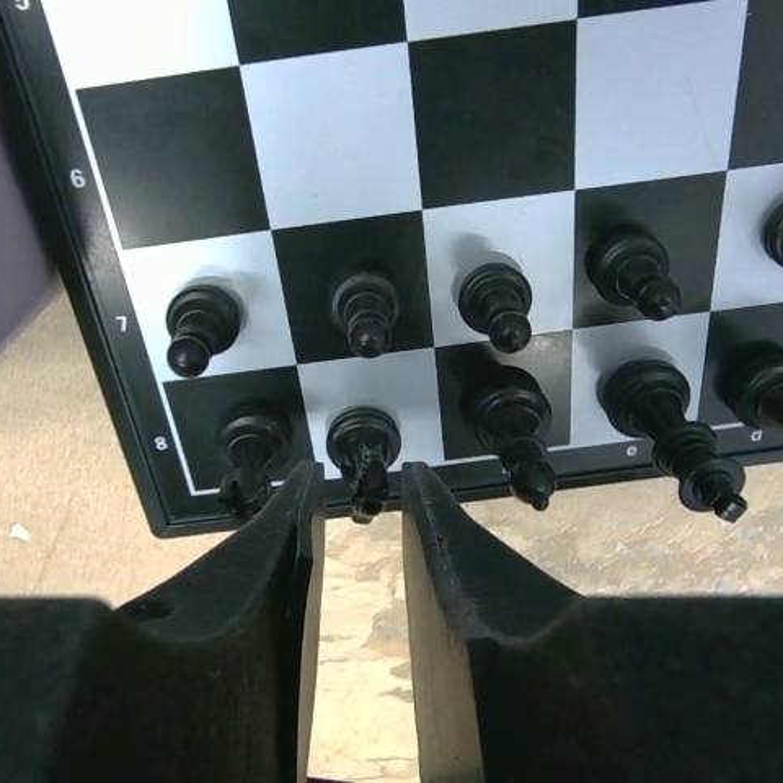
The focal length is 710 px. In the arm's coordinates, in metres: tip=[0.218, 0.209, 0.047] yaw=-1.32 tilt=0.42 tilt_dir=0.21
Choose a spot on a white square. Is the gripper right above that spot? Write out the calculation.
White square: pixel (330, 106)
Going straight down, the gripper lands at: (362, 429)
Gap right in the picture ≈ -0.007 m
Gap up in the picture ≈ 0.071 m
Picture right, in the arm's axes = (cos(yaw), sin(yaw)) = (cos(-1.32), sin(-1.32)) = (0.248, -0.969)
Picture up, in the arm's axes = (-sin(yaw), cos(yaw)) = (0.969, 0.248)
Move = gap right × picture right + gap up × picture up = -0.007 × (0.248, -0.969) + 0.071 × (0.969, 0.248) = (0.067, 0.024) m
New position = tip + move = (0.218, 0.209) + (0.067, 0.024) = (0.285, 0.233) m
Distance to move = √(0.067² + 0.024²) = 0.071 m
Lined up (within 0.02 m)? 0.071 ≥ 0.02, so no
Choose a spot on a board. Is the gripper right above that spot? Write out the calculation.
Board: pixel (283, 139)
Going straight down, the gripper lands at: (362, 429)
Gap right in the picture ≈ -0.015 m
Gap up in the picture ≈ 0.065 m
Picture right, in the arm's axes = (cos(yaw), sin(yaw)) = (cos(-1.32), sin(-1.32)) = (0.248, -0.969)
Picture up, in the arm's axes = (-sin(yaw), cos(yaw)) = (0.969, 0.248)
Move = gap right × picture right + gap up × picture up = -0.015 × (0.248, -0.969) + 0.065 × (0.969, 0.248) = (0.059, 0.031) m
New position = tip + move = (0.218, 0.209) + (0.059, 0.031) = (0.277, 0.240) m
Distance to move = √(0.059² + 0.031²) = 0.067 m
Lined up (within 0.02 m)? 0.067 ≥ 0.02, so no
